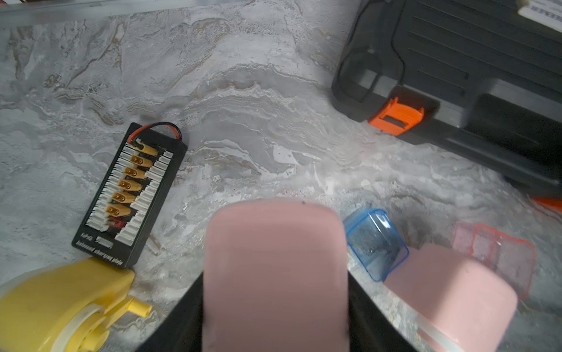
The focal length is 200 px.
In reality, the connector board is 71 mm wide.
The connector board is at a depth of 217 mm.
